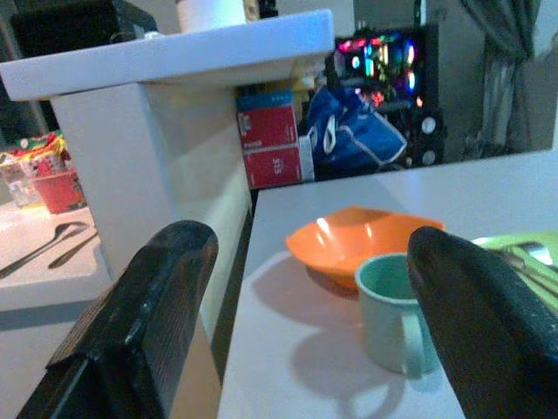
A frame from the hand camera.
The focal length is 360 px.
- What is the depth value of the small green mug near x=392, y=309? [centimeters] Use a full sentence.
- The small green mug near x=392, y=309 lies at roughly 28.5 cm from the camera.
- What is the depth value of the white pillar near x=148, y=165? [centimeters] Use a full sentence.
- The white pillar near x=148, y=165 lies at roughly 35.5 cm from the camera.
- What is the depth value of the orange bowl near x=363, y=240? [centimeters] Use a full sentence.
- The orange bowl near x=363, y=240 lies at roughly 49.7 cm from the camera.
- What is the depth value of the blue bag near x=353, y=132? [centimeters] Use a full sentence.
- The blue bag near x=353, y=132 lies at roughly 95.3 cm from the camera.
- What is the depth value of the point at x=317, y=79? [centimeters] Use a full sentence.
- The point at x=317, y=79 lies at roughly 100.1 cm from the camera.
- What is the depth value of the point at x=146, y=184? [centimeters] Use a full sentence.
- The point at x=146, y=184 lies at roughly 36.1 cm from the camera.
